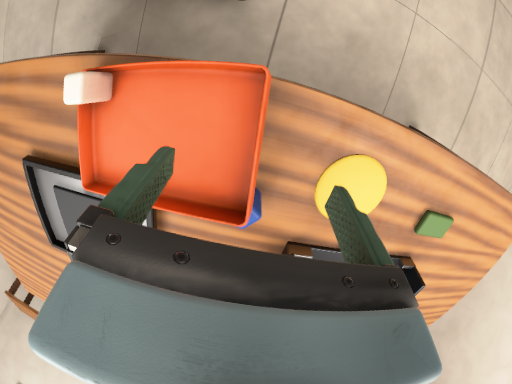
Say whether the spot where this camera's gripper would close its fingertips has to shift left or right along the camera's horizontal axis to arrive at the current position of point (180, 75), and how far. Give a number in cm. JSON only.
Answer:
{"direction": "left", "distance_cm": 7.5}

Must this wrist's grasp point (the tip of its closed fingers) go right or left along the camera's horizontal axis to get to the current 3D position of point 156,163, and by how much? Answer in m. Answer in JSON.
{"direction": "left", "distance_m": 0.055}

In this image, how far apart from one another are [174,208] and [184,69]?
0.144 metres

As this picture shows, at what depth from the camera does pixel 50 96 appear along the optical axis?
0.215m

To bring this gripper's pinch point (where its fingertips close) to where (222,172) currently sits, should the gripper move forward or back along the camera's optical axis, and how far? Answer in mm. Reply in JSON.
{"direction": "forward", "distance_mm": 79}

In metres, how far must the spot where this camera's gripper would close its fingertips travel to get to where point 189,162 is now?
0.108

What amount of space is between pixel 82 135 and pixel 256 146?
0.216 meters

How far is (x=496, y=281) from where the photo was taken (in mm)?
1383

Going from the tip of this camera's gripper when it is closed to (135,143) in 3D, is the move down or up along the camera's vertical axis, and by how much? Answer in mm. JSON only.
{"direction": "up", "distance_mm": 46}

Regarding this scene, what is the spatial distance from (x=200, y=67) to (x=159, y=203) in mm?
148

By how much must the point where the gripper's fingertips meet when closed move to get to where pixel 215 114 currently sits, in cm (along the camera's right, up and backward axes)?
(-3.9, 6.6, -5.9)

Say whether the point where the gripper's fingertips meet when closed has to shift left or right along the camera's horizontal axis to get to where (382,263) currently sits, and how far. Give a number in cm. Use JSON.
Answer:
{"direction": "right", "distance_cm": 6.1}

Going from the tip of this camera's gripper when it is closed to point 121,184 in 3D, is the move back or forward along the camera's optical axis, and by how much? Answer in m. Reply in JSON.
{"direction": "back", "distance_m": 0.058}

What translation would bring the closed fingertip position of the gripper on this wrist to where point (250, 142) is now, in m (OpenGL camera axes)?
(-0.004, 0.039, -0.064)

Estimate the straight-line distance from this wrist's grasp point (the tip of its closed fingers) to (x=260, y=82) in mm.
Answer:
102

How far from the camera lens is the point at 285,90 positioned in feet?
0.761

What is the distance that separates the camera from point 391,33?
0.739 metres

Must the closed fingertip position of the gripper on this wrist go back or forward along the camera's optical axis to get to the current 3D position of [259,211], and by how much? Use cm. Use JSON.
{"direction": "forward", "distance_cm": 10.6}

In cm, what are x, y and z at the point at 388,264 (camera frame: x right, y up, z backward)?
(6.4, -3.5, -9.4)

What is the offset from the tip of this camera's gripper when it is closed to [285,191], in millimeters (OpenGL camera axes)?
(40, -8, -150)
